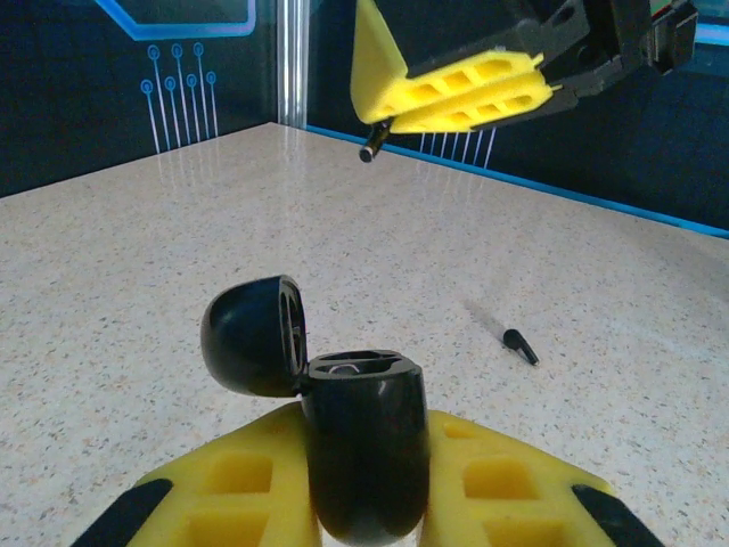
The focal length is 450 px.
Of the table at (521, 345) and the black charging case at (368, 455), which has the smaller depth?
The black charging case.
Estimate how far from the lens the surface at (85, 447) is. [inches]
Roughly 9.0 inches from the viewpoint.
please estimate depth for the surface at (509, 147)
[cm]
Looks like 66.5 centimeters.
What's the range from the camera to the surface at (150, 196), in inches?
Roughly 19.3 inches from the viewpoint.
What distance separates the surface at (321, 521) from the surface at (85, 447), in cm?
About 22.1 centimeters, straight-line.
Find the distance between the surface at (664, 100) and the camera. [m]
0.549 meters from the camera.
